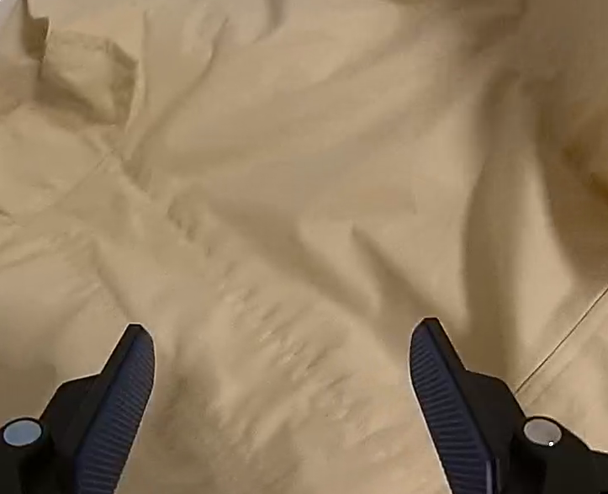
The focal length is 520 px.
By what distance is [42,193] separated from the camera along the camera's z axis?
27.4 centimetres

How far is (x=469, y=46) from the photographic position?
288 millimetres

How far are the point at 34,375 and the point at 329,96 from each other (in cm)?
21.3

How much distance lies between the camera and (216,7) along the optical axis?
291 mm

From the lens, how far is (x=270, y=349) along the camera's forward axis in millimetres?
230

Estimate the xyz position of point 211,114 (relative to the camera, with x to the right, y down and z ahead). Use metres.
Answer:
(-0.051, -0.073, 0.276)

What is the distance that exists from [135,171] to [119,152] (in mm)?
17

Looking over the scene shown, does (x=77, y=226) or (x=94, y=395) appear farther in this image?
(x=77, y=226)

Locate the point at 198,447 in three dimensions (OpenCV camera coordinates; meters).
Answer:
(-0.044, 0.086, 0.207)

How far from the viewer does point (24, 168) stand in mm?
276

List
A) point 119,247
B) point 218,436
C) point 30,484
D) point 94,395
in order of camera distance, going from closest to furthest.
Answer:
1. point 30,484
2. point 94,395
3. point 218,436
4. point 119,247

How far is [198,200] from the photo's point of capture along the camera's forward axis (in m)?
0.27

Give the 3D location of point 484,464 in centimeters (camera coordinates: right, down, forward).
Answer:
(2.9, 3.6, 7.5)

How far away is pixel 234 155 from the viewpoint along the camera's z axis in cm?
27.0

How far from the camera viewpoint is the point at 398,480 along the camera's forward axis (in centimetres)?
19.7

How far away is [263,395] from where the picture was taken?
8.59 inches

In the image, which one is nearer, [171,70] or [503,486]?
[503,486]

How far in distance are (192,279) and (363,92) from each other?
13.7cm

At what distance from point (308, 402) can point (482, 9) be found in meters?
0.26

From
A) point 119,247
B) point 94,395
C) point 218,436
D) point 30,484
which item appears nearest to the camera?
point 30,484

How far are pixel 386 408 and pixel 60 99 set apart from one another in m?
0.25

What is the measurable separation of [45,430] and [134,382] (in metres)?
0.03

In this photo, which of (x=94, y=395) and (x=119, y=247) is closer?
(x=94, y=395)
